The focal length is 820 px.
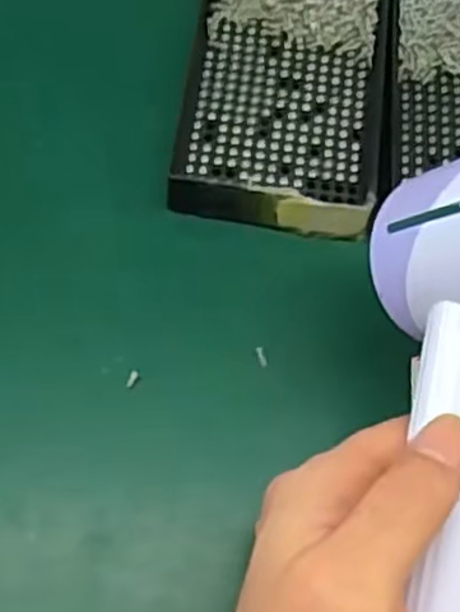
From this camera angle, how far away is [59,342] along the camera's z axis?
0.335 m

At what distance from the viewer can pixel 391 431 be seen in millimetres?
265

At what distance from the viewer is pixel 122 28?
0.417 m

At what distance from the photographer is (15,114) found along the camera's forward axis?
39.4cm

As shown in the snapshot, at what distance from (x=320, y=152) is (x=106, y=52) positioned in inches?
4.80

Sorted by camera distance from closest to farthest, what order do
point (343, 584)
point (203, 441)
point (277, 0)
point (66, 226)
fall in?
point (343, 584), point (203, 441), point (66, 226), point (277, 0)

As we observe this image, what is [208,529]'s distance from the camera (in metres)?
0.303

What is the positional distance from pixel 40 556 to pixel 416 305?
16.2 cm

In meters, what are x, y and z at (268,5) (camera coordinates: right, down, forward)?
(0.018, -0.142, 0.404)

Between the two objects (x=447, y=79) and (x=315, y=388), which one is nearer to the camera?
(x=315, y=388)

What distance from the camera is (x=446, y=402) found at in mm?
253

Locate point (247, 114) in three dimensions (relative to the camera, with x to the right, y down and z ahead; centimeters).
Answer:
(0.8, -8.6, 38.0)

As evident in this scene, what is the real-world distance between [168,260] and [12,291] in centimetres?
6.8

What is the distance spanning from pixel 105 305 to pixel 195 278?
0.040 m

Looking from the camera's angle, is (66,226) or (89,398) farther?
(66,226)

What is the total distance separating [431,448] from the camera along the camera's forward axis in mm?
238

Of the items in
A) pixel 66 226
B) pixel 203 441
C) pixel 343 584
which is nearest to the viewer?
pixel 343 584

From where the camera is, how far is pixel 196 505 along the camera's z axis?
30.7 cm

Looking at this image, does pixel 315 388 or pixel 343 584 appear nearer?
pixel 343 584

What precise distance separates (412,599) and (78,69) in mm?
294

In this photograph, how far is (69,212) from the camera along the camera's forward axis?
1.204ft

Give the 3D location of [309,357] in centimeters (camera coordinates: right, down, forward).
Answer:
(3.2, 2.1, 33.5)

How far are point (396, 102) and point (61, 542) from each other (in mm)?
243
